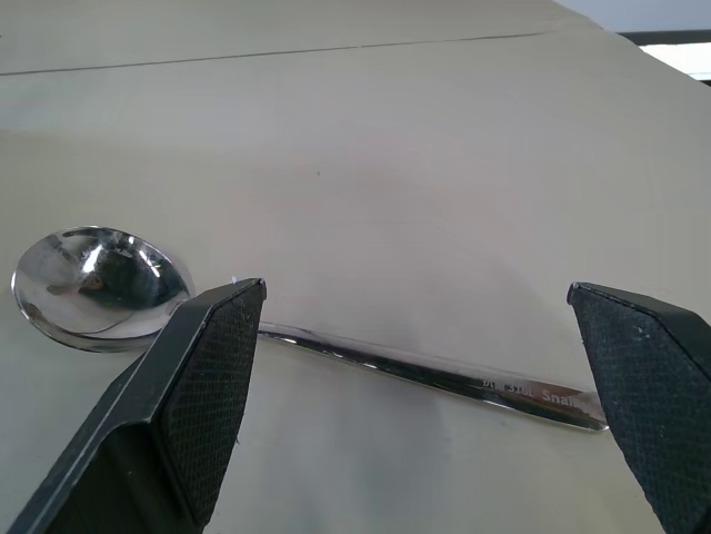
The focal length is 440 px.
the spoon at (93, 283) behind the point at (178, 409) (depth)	2.8 inches
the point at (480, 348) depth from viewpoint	5.3 inches
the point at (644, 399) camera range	3.0 inches
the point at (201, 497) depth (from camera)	2.6 inches
